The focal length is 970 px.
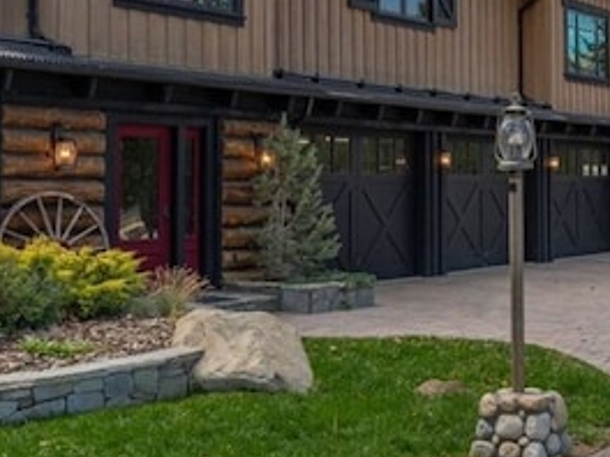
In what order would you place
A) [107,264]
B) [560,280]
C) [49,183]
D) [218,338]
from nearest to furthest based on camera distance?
[218,338], [107,264], [49,183], [560,280]

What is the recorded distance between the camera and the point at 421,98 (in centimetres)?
1413

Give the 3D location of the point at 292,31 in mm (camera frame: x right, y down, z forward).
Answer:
(-172, -2739, 13426)

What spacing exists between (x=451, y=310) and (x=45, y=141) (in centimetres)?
478

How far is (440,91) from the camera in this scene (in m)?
15.6

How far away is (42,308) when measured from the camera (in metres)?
7.89

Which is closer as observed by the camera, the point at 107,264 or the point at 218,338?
the point at 218,338

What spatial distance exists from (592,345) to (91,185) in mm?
5446

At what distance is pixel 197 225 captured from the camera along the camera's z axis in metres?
12.0

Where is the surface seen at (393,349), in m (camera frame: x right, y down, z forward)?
(0.78, 1.04, 8.53)

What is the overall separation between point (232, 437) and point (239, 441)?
83 mm

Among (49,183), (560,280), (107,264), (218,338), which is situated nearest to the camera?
(218,338)

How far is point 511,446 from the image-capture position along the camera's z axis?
5.61m

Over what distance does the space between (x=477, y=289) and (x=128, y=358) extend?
7.19 meters

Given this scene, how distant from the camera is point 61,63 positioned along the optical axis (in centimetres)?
974

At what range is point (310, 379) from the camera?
726 centimetres

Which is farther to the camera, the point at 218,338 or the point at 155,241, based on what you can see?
the point at 155,241

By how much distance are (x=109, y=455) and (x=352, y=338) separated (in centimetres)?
393

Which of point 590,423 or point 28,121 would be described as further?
point 28,121

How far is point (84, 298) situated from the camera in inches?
330

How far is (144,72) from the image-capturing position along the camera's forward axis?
10.5 metres

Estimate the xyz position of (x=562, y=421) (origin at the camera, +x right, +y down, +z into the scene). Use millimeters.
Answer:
(1529, 1145, 5730)

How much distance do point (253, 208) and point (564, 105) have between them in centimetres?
782
